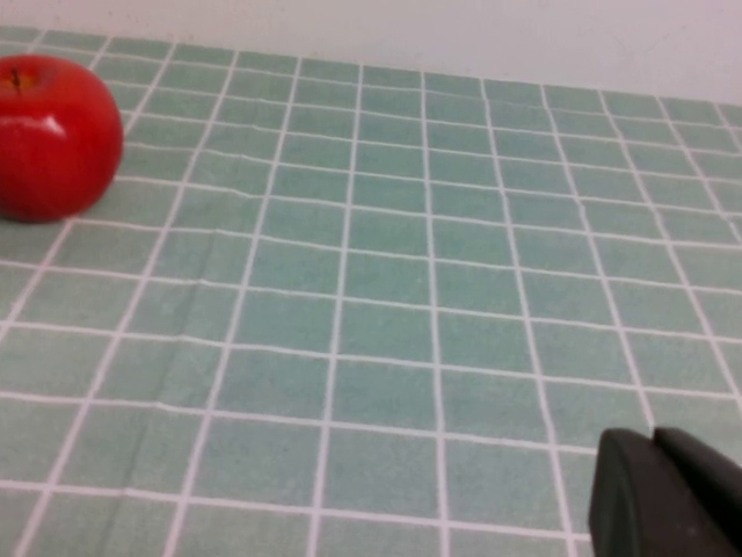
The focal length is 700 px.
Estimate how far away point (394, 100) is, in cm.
51.9
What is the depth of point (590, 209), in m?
0.442
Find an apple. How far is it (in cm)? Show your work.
Location: (51, 137)
Opposite edges: (62, 58), (62, 218)
Apparent size = 218 - 58 = 160 px
Physical size ~ 8.0 cm
Distance = focal length * physical size / apparent size = 700 * 8.0 / 160 = 35.0 cm
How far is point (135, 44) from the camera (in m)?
0.536
